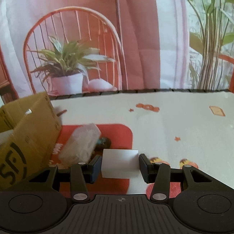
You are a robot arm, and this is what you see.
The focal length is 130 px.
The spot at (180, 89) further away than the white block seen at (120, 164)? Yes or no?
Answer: Yes.
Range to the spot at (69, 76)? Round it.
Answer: 46 centimetres.
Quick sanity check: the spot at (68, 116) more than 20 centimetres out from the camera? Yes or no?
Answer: Yes.
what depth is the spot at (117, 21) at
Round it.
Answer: 32 centimetres.
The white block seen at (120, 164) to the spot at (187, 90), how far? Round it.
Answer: 39 centimetres.
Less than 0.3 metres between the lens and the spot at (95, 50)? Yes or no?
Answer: No.
